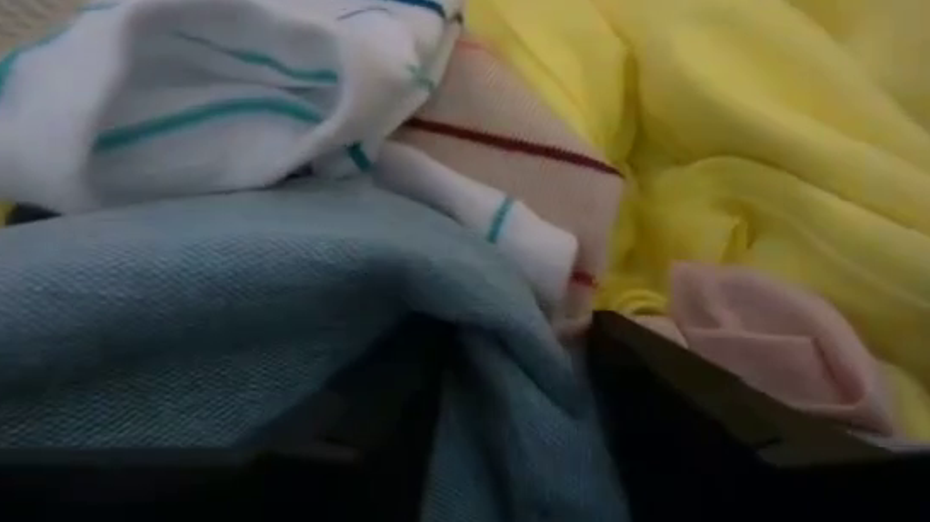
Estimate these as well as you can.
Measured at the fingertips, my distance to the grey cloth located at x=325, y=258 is 1.8 in.
